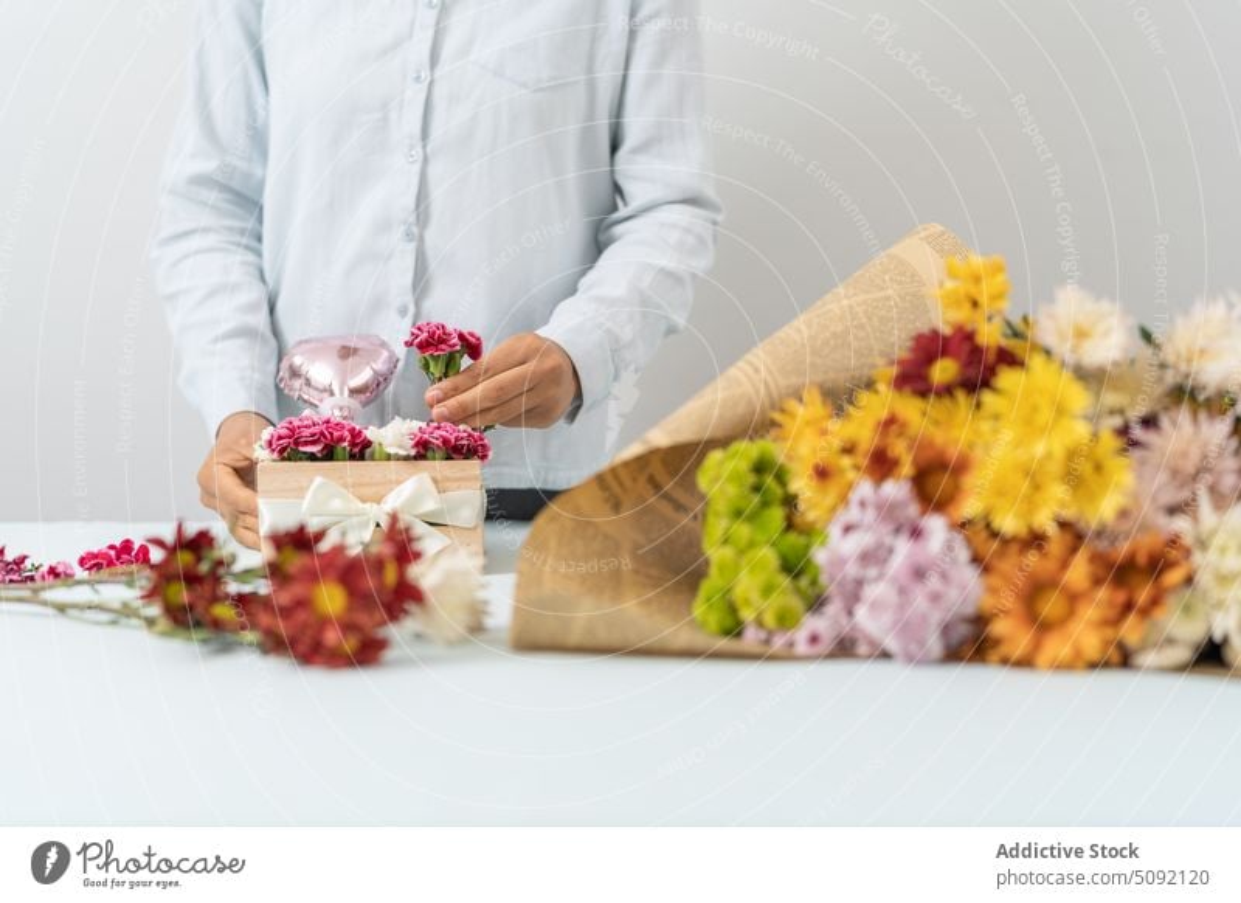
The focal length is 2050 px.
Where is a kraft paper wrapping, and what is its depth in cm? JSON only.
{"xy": [656, 498], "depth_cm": 168.3}
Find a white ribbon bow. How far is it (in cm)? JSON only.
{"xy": [376, 514], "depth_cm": 185.1}
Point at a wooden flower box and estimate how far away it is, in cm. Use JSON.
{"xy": [368, 489], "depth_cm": 190.2}
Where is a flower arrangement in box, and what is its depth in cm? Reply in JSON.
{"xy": [373, 456], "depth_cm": 190.8}
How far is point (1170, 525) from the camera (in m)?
1.543
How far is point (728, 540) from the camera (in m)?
1.588
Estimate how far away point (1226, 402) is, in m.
1.598
